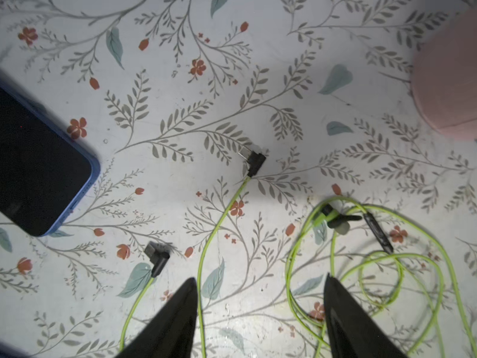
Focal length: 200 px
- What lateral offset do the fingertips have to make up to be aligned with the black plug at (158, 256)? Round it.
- left: 3 inches
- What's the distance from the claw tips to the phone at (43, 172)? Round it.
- around 7 inches
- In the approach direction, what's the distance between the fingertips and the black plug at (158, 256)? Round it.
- around 2 inches
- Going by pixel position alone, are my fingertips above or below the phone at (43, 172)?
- below
